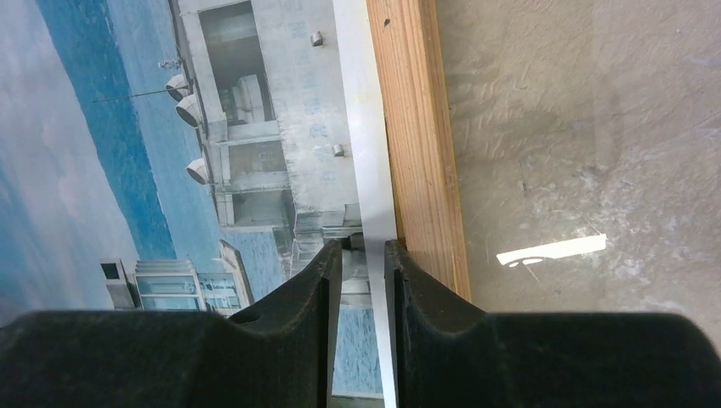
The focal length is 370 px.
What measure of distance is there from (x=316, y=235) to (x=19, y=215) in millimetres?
159

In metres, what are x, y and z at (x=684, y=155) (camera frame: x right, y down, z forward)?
(0.109, -0.019, 0.126)

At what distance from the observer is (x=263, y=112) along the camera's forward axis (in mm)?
148

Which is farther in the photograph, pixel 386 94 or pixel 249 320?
pixel 386 94

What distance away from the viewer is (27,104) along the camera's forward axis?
6.60 inches

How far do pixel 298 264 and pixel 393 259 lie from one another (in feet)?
0.19

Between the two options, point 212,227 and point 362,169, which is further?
point 212,227

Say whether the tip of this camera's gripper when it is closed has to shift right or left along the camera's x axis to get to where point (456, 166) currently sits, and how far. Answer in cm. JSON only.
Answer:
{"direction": "right", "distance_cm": 3.6}

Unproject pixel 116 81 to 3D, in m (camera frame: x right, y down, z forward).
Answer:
(-0.107, -0.055, 0.156)

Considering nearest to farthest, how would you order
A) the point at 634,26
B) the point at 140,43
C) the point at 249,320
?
1. the point at 249,320
2. the point at 634,26
3. the point at 140,43

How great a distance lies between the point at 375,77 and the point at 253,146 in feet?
0.19

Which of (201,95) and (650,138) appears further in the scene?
(201,95)

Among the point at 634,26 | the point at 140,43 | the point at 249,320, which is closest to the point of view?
the point at 249,320

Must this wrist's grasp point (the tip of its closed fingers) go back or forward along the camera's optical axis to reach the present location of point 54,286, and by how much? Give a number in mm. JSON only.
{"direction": "forward", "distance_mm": 47}

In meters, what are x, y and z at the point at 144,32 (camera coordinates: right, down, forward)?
(-0.090, -0.072, 0.147)

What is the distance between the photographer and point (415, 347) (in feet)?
0.23

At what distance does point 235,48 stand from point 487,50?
0.10 m

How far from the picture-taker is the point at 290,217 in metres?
0.16

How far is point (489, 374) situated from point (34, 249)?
0.794 ft

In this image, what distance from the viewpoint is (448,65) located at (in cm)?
13.2

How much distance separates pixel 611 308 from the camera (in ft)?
0.48

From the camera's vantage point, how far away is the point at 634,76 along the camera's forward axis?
4.80 inches

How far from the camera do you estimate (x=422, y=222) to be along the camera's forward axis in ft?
0.45

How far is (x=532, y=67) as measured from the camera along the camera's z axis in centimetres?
12.7

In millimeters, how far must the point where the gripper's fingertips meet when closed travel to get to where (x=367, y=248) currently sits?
3

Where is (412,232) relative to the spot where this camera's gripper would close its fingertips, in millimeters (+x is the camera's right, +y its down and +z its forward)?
(19, -7, -9)

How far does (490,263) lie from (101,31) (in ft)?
0.61
